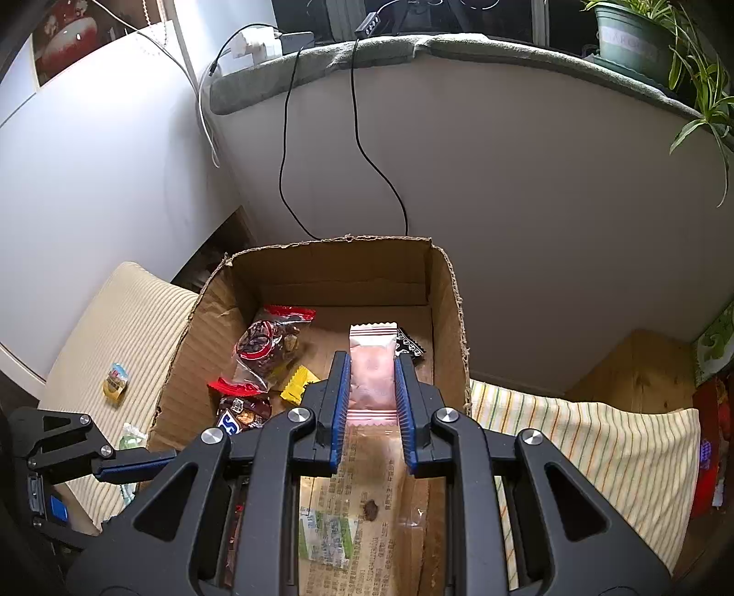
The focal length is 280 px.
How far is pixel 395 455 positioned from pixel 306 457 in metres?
0.076

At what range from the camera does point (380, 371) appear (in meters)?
0.120

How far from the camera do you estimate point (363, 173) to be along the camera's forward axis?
427 mm

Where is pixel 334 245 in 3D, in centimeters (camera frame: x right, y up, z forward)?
(-2.4, 3.0, 19.1)

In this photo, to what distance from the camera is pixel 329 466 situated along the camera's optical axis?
0.065 meters

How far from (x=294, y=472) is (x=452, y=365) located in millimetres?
100

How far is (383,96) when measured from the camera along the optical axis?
1.033 feet

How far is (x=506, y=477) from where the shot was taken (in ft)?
0.205

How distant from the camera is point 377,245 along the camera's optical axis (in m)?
0.185

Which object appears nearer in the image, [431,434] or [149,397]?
[431,434]

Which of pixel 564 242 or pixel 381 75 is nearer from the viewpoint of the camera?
pixel 381 75

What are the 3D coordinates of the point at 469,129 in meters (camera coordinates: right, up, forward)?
(0.130, 0.207, 0.309)

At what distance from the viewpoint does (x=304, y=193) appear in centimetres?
50.6

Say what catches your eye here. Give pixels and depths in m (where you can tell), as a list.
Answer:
- open cardboard box [330, 275]: 0.210 m
- small yellow jelly cup [114, 378]
- pink snack packet [372, 361]: 0.122 m
- black cable [364, 153]

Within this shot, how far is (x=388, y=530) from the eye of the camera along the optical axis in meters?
0.097

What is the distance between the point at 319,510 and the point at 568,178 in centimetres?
43.2

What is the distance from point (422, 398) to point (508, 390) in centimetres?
11.5
